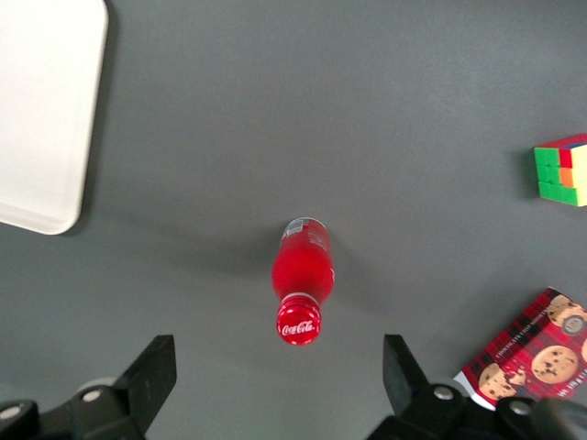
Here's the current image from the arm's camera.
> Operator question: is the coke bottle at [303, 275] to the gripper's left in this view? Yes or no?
no
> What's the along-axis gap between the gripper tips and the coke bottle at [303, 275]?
about 112 mm
